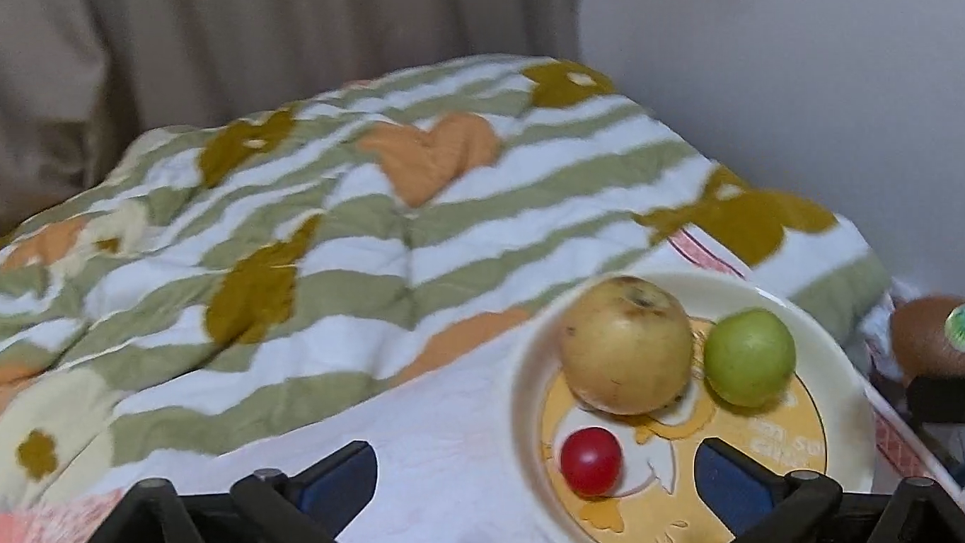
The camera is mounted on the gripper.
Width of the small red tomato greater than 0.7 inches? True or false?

true

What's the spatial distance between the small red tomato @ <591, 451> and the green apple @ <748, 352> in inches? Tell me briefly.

Around 3.7 inches.

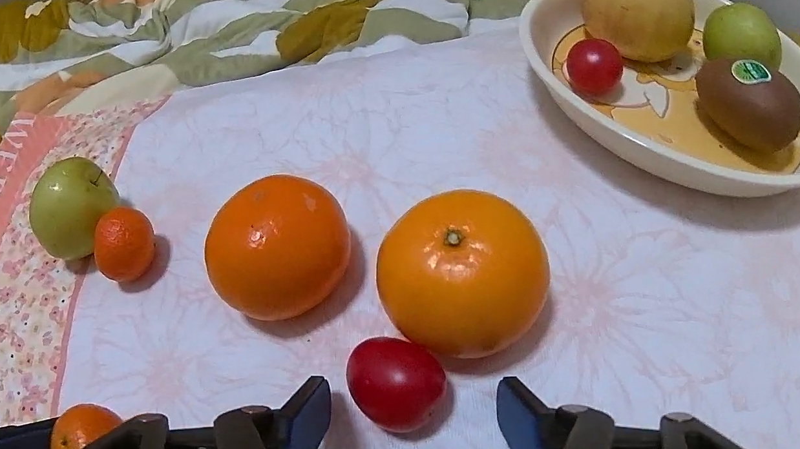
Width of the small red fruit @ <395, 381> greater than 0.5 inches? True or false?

true

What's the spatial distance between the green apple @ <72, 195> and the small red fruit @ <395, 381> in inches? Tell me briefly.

Around 7.5 inches.

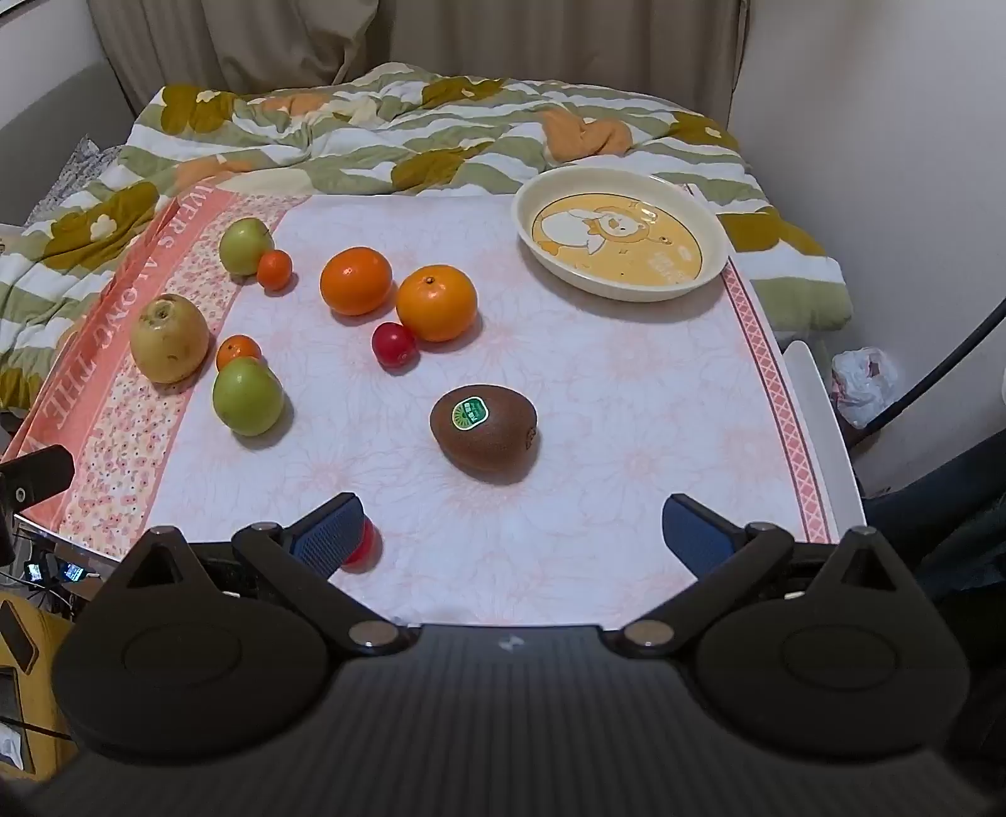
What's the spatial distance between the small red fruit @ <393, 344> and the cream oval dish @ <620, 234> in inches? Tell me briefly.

Around 9.6 inches.

